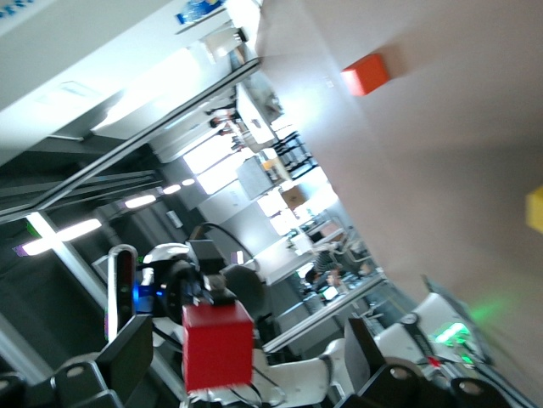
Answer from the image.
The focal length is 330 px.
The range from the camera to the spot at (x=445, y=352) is 0.910 meters.
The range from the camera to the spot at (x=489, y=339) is 0.791 meters.
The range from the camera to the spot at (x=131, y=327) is 0.135 meters.
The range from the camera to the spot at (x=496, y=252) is 0.539 meters.
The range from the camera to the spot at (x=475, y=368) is 0.952 meters.
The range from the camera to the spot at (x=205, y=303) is 0.333 meters.
